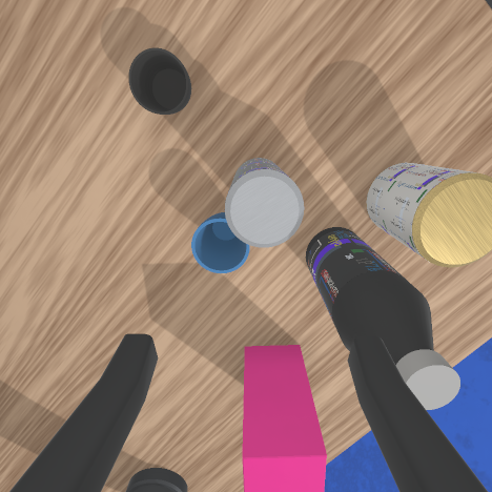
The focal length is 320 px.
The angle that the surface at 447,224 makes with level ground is 0 degrees.
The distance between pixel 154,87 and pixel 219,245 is 16.2 centimeters.
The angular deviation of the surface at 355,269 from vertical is 0 degrees.
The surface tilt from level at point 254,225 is 0 degrees.
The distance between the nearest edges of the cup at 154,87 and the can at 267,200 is 7.1 centimeters.
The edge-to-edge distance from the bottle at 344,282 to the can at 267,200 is 5.8 centimeters.
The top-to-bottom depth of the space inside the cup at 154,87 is 4.2 centimeters.
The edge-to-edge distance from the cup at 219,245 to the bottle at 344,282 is 6.8 centimeters.
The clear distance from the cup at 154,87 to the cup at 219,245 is 9.4 centimeters.
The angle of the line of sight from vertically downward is 19 degrees.
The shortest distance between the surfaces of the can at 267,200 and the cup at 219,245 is 0.6 centimeters.
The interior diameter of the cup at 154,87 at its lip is 4.5 centimeters.
